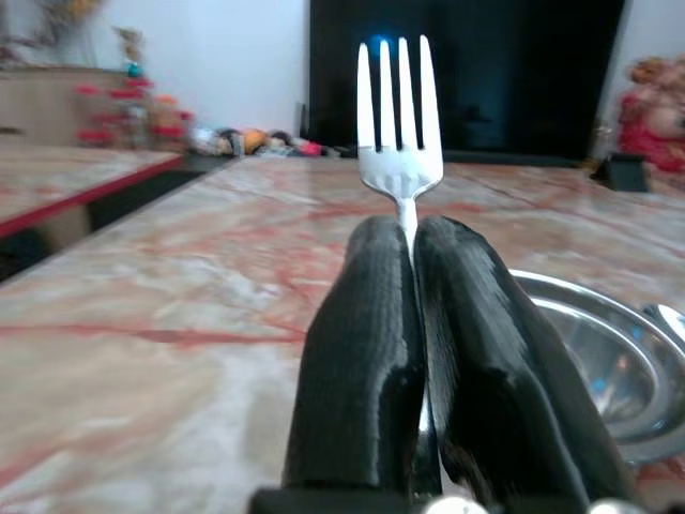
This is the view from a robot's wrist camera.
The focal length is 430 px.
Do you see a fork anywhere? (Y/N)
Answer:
Y
